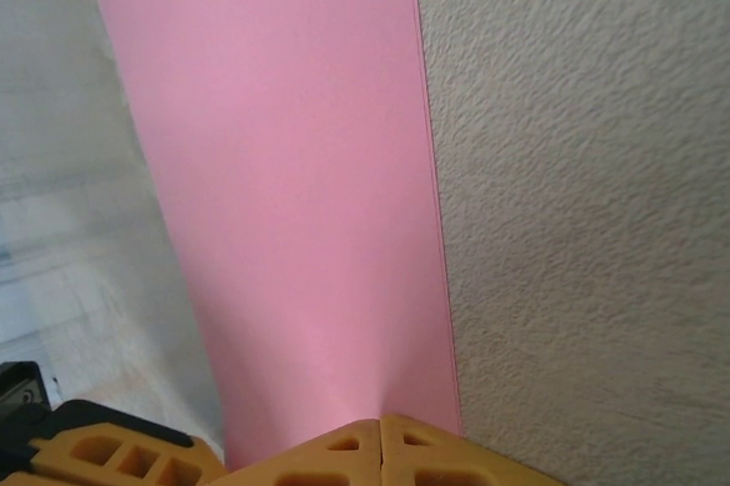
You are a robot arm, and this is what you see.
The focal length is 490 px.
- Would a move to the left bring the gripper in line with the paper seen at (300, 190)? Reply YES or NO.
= YES.
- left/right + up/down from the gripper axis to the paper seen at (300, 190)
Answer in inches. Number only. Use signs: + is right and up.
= (-0.6, 1.8)
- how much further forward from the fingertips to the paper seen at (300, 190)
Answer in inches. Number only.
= 0.5
